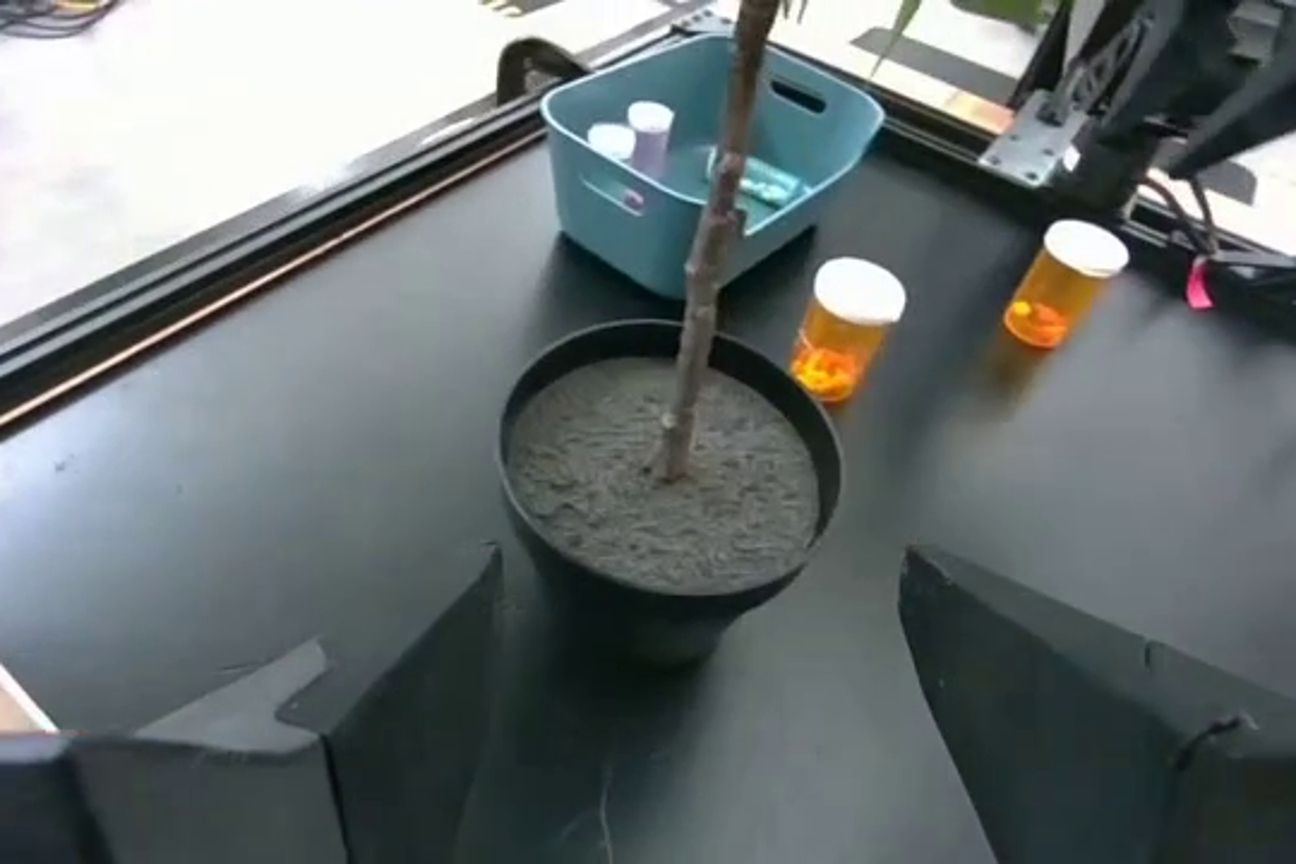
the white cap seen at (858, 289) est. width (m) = 0.047
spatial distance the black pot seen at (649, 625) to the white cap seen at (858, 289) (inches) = 8.7
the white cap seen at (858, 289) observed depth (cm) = 39.2
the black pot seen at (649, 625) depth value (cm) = 25.8
